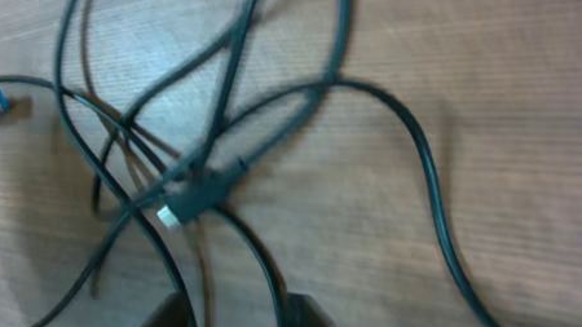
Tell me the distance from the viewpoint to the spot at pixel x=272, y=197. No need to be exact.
156 millimeters
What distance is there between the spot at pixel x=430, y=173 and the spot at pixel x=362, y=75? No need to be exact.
39 millimeters
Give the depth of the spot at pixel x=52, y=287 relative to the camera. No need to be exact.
199 millimeters
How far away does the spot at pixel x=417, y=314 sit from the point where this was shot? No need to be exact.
137 millimeters
